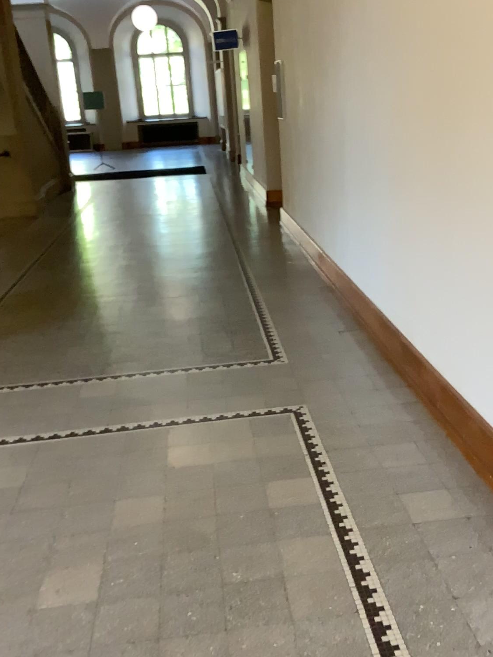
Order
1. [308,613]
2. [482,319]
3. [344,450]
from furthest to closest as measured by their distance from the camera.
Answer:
[344,450], [482,319], [308,613]

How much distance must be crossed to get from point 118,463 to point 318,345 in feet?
5.54

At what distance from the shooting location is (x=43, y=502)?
2.87 metres

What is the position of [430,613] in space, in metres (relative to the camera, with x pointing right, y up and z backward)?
(0.55, -0.85, -2.09)

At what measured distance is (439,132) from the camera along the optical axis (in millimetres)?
3031

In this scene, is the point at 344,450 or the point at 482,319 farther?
the point at 344,450

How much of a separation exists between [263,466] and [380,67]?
2.27 m

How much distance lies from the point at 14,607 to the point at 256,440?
51.9 inches

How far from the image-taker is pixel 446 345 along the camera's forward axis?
321 centimetres

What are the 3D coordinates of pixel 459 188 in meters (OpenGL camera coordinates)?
(0.88, 0.58, -2.86)

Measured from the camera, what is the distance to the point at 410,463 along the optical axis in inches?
116

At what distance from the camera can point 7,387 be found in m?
4.11

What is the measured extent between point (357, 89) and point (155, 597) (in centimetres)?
327

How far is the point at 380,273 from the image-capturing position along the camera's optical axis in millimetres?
4258

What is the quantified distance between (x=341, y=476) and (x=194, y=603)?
35.3 inches

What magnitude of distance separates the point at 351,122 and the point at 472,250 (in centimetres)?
207

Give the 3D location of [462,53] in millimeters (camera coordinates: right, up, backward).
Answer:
(838, 1064, -2687)

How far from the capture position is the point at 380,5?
3.71 metres

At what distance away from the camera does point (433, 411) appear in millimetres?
3333

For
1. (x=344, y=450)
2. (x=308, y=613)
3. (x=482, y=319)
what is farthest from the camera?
(x=344, y=450)

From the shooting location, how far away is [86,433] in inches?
136
